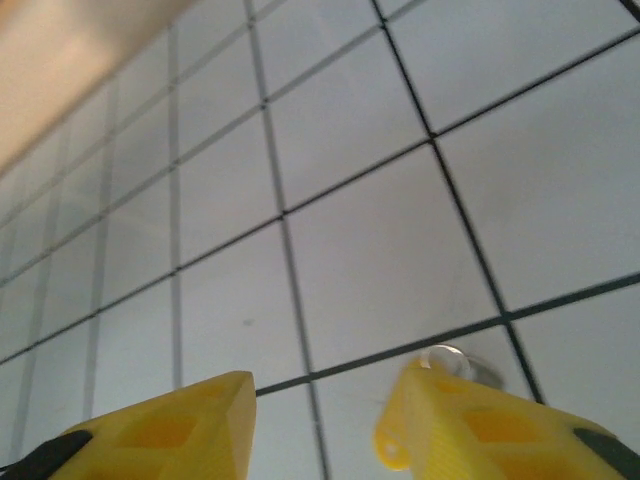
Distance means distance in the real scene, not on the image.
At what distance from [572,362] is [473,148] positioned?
0.106 m

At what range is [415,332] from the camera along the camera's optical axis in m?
0.183

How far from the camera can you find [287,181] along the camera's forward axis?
25.8 centimetres

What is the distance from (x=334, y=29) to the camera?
28.1 cm

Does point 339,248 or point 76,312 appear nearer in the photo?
point 339,248

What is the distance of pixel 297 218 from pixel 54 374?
26.6cm

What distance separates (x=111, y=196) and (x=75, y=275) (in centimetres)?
8.2

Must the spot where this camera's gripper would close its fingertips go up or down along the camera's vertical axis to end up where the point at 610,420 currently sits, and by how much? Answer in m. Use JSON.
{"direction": "down", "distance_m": 0.027}

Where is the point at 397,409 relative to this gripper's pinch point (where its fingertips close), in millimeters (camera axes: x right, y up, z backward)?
(32, -38, -80)

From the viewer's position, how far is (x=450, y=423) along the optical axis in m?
0.065

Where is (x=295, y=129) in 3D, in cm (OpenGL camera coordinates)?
(-1.6, 7.8, -26.9)

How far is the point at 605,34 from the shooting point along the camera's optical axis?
0.179 metres

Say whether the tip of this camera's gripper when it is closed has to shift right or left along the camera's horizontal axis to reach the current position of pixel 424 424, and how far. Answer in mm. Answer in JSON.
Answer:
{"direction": "right", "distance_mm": 18}

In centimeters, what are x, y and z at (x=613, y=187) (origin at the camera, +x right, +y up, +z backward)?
(11.9, 2.3, -15.8)

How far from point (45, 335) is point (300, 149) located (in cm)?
30.3

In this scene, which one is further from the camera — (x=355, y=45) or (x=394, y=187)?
(x=355, y=45)

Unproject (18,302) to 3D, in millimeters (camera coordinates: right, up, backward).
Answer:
(-321, -62, -417)

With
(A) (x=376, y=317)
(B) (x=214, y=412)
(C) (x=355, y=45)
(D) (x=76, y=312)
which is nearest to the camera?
(B) (x=214, y=412)

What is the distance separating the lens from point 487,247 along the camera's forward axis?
178 millimetres

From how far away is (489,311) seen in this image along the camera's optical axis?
16.9cm

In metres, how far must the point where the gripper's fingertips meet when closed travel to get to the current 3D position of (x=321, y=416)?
0.113

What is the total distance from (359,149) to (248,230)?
0.295ft

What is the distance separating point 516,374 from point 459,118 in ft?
0.418

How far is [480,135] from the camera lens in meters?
0.196

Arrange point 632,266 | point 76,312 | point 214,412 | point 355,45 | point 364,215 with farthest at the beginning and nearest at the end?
point 76,312
point 355,45
point 364,215
point 632,266
point 214,412

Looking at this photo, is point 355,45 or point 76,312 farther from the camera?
point 76,312

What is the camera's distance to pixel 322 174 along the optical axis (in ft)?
0.799
